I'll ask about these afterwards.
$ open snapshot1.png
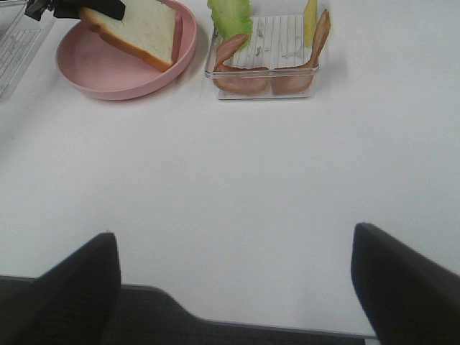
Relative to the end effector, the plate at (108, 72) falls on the left.
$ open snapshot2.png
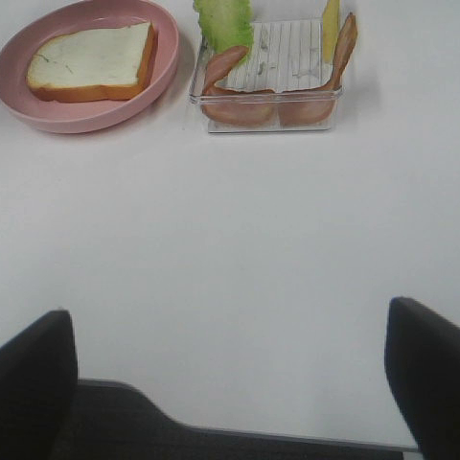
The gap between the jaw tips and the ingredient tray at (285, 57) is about forty-three centimetres.
